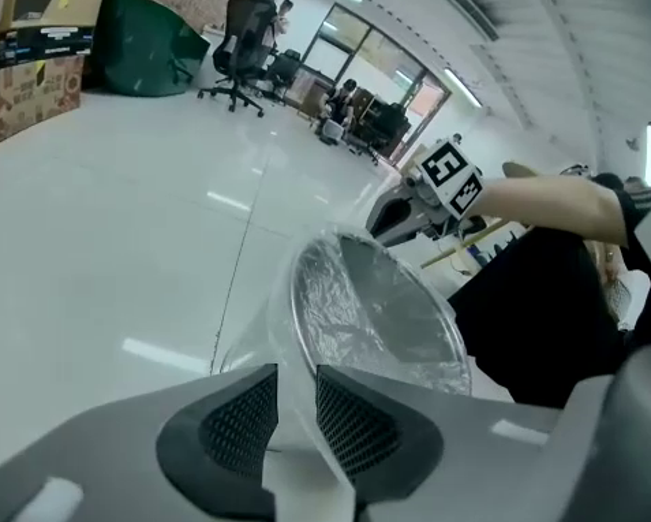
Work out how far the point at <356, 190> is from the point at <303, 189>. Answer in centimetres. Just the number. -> 70
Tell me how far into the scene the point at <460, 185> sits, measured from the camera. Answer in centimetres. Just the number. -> 24
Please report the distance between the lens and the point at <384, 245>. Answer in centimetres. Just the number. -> 33
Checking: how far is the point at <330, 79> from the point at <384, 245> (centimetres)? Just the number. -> 505
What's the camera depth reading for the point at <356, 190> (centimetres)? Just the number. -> 163
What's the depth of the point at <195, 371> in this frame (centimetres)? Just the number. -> 29
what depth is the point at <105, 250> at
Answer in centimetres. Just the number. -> 30
